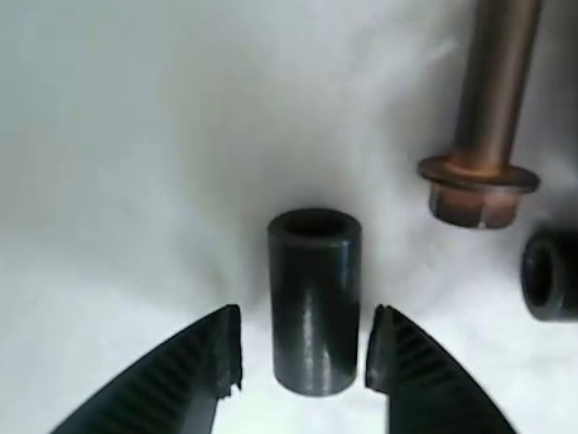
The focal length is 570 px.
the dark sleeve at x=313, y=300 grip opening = 19 mm
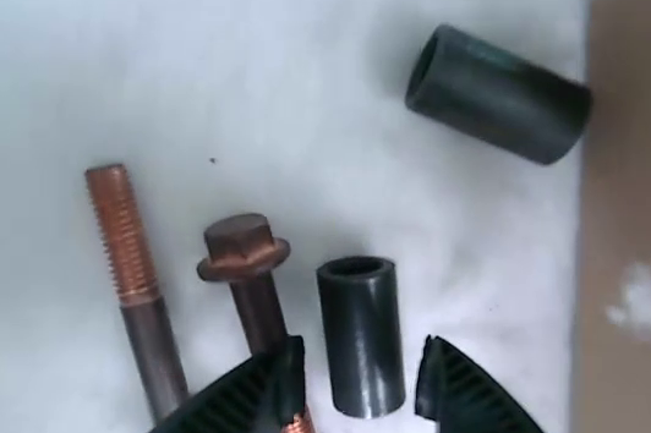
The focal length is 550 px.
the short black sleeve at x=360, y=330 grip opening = 17 mm
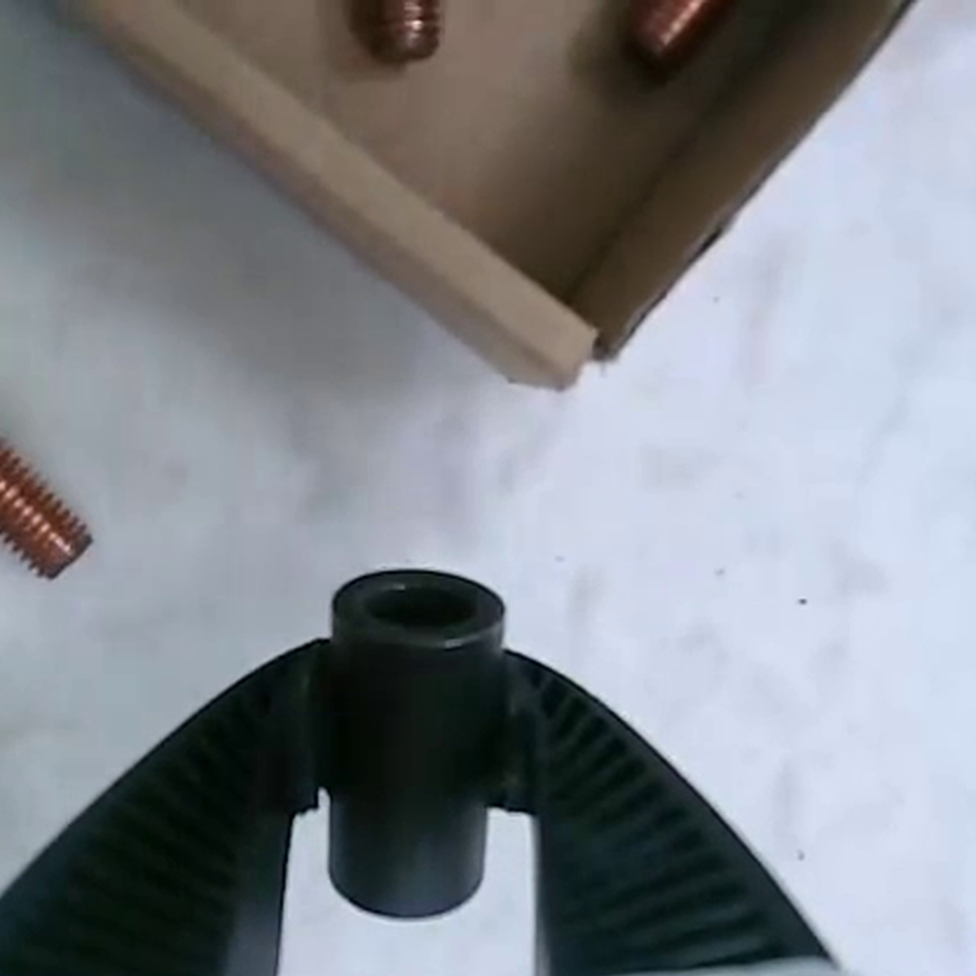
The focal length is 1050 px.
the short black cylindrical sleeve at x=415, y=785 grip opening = 18 mm
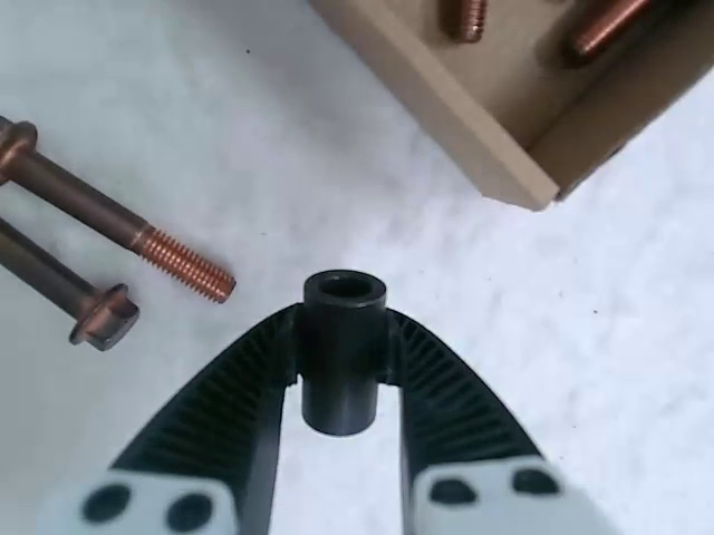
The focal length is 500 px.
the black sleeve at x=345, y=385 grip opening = 21 mm
